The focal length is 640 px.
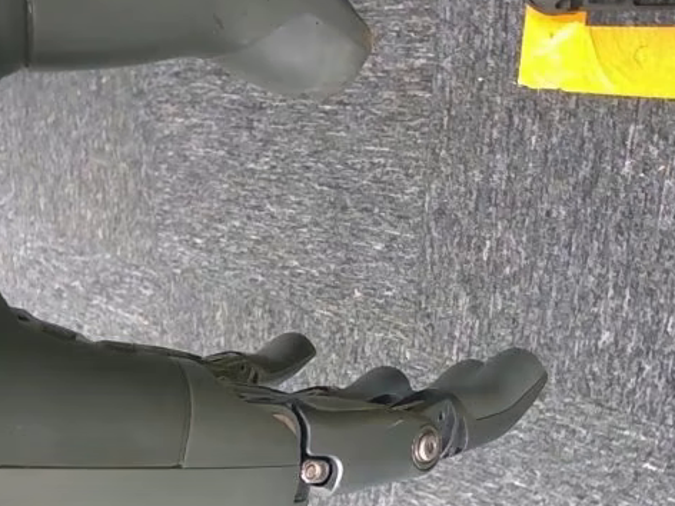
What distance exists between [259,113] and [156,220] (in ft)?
0.68

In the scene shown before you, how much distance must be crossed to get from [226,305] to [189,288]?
0.06 meters

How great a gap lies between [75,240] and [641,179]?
28.71 inches

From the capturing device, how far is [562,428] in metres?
0.50

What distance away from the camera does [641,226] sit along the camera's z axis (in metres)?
0.45

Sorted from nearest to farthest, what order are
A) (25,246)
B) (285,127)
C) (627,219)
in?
(627,219) → (285,127) → (25,246)

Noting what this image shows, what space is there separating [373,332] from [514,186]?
18.9 centimetres

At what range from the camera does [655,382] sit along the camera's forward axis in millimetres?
456

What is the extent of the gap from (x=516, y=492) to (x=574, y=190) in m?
0.26

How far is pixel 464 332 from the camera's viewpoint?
0.54 meters

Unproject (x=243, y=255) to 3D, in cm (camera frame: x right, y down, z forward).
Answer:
(-9.8, 0.2, 68.6)

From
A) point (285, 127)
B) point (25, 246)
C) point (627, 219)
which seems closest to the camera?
point (627, 219)

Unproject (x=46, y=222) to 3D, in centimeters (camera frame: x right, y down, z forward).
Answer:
(-41.3, -4.4, 93.6)

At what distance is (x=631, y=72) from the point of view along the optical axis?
1.459 feet

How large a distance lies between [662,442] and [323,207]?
1.151ft

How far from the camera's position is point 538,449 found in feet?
1.69

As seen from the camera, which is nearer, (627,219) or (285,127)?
(627,219)

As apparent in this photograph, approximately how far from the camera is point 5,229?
1.02m

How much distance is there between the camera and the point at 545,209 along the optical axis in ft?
1.61

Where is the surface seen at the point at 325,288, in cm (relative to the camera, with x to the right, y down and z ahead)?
(-1.1, 3.4, 62.4)

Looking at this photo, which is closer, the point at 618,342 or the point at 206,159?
the point at 618,342

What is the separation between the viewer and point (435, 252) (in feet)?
1.80
